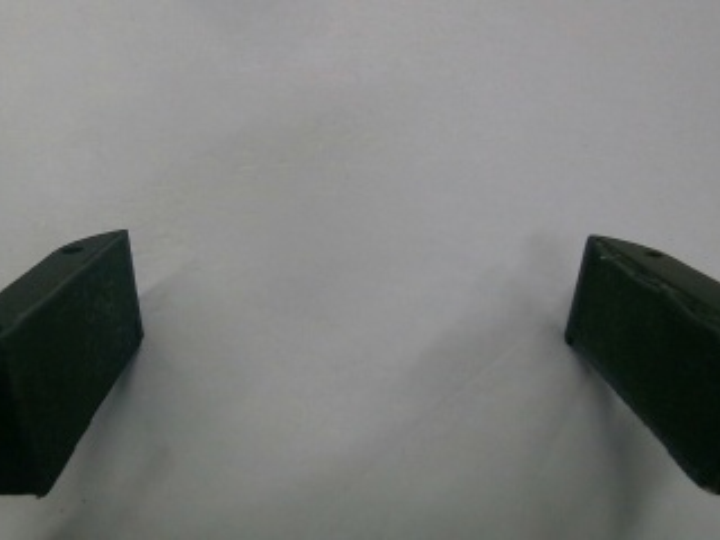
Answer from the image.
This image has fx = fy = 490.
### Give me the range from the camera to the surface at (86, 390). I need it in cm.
7.2cm

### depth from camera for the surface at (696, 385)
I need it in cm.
6.7cm

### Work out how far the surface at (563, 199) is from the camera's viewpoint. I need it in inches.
4.9in

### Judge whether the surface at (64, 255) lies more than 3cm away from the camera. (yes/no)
Yes

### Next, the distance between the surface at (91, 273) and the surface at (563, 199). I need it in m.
0.106m

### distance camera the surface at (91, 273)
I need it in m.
0.074m

